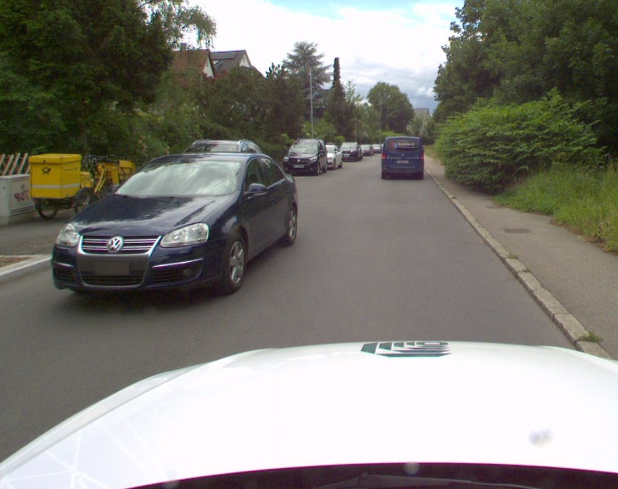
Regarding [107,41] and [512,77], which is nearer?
[107,41]

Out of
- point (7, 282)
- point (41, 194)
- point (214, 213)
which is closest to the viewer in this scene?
point (214, 213)

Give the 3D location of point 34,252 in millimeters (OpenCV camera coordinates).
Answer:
(-3602, 29, 8084)

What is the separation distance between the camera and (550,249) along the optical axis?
6860 mm

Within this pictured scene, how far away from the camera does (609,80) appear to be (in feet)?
48.5

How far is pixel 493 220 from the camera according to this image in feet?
31.4

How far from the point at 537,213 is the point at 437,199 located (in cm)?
428

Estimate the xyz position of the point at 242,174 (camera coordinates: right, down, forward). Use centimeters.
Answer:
(-88, -98, 767)

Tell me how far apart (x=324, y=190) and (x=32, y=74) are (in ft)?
28.6

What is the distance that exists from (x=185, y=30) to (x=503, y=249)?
18967 millimetres

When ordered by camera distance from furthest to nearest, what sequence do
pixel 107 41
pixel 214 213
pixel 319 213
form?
1. pixel 107 41
2. pixel 319 213
3. pixel 214 213

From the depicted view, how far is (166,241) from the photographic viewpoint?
5729mm

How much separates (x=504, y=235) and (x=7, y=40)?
1200 centimetres

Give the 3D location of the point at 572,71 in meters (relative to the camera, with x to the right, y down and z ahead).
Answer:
(8.71, -5.48, 15.75)

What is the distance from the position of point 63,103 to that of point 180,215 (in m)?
9.42

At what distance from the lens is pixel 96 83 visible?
13.5 metres

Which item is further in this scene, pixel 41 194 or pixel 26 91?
pixel 26 91

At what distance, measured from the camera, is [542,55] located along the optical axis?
16.5 meters

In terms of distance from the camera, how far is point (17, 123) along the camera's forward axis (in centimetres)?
1302

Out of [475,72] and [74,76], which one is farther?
[475,72]

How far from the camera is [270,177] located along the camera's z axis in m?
7.67

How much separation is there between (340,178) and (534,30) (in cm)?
1071

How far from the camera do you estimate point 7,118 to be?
13.3 meters
